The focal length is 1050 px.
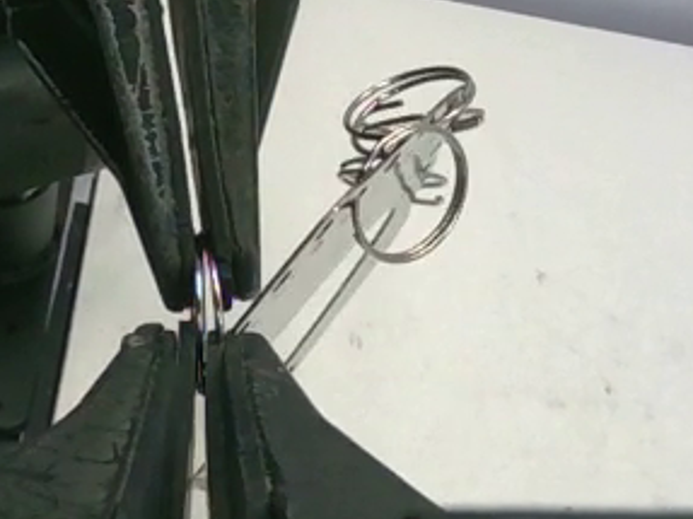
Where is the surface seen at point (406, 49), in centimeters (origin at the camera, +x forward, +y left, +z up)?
(67.2, -3.7, 13.4)

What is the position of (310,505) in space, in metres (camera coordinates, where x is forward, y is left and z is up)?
(0.085, 0.003, -0.020)

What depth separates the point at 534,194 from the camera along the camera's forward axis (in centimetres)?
62.1

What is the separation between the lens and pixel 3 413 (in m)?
0.441

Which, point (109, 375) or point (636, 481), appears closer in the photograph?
point (109, 375)

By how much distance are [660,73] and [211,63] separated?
24.90 inches

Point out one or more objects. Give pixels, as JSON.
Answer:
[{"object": "keyring", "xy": [206, 286]}]

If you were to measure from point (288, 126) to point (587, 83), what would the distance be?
0.704 ft

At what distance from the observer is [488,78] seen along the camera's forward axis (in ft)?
2.213

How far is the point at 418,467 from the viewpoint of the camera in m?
0.492

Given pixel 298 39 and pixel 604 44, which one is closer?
pixel 298 39

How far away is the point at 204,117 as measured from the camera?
0.461 ft

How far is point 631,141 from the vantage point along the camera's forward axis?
2.206ft

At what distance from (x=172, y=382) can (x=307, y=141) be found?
479mm

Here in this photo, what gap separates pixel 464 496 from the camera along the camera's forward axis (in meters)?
0.489

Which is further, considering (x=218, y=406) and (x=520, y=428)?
(x=520, y=428)

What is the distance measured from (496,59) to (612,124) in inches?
3.27

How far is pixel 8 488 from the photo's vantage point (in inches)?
3.44
